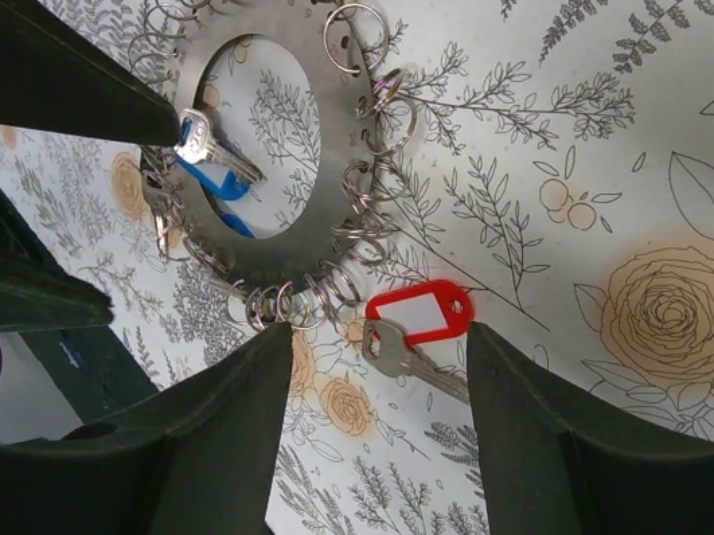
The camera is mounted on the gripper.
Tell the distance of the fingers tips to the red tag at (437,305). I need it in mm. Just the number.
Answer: 47
